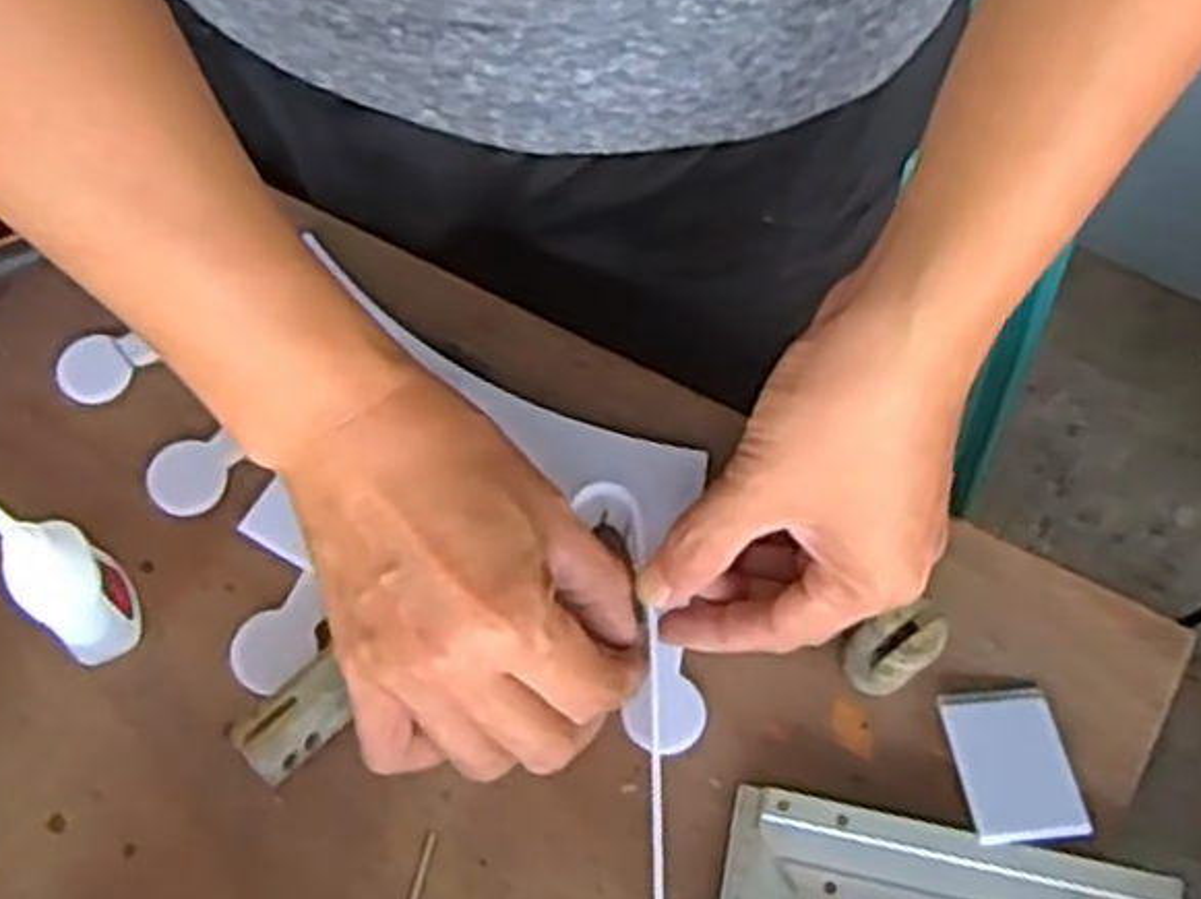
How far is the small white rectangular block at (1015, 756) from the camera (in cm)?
47.2
